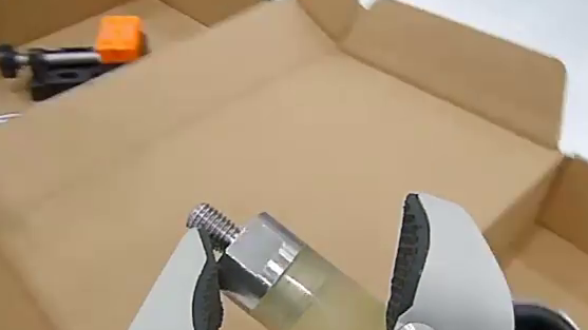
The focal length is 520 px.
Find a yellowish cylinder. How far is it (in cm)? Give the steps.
Pixel: (315, 312)
Opposite edges: (255, 318), (312, 247)
Apparent size = √((312 − 255)² + (318 − 247)²) = 91 px
True size ≈ 2.2 cm
Depth = focal length × true size ÷ apparent size = 520 × 2.2 ÷ 91 = 12.6 cm
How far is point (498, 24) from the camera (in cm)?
190.7
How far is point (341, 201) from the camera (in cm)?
30.8
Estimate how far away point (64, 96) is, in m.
0.353
